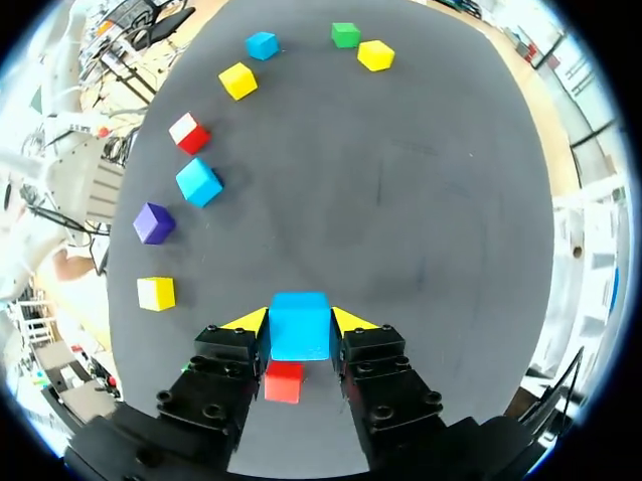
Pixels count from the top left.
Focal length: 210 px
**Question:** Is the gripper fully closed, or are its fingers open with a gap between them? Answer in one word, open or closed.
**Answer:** Open

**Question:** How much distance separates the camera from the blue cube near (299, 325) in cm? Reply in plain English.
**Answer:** The camera is 10.5 centimetres from the blue cube near (299, 325).

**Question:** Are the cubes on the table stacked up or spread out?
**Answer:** Most of them are spread out separately across the table.

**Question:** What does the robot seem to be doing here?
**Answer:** It seems to be picking up and moving colored cubes on a dark table.

